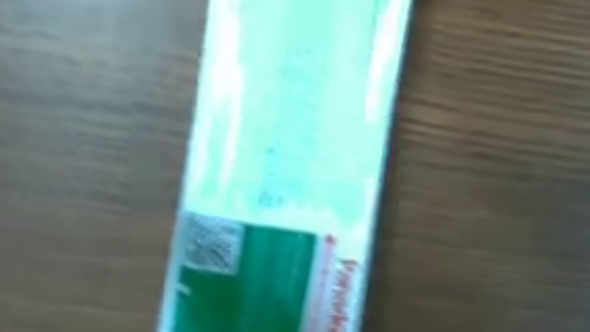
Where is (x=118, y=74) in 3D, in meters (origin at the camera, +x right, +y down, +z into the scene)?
(-0.052, -0.027, 0.198)

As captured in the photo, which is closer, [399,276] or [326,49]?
[326,49]

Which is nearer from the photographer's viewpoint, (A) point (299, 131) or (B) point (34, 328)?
(A) point (299, 131)

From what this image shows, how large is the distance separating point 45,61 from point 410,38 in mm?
107

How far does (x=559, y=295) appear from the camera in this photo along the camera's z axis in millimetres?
209

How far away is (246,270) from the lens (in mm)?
182

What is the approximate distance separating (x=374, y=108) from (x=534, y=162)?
56 millimetres

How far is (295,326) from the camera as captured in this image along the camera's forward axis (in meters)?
0.18

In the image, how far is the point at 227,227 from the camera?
0.18m

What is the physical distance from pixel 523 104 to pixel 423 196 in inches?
1.55

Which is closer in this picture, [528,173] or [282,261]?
[282,261]

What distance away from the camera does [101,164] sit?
0.20m

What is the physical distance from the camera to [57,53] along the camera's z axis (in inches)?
7.74

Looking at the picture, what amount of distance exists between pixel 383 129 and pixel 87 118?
88 mm

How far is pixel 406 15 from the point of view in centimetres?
17.3

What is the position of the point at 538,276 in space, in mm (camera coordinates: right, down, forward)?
(72, 32, 208)

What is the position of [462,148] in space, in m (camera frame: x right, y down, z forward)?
(0.049, -0.006, 0.201)

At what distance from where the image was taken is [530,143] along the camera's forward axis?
0.20 m

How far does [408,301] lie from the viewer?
0.690 feet

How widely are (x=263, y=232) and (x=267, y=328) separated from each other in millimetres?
26

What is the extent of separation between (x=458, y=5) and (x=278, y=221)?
80mm
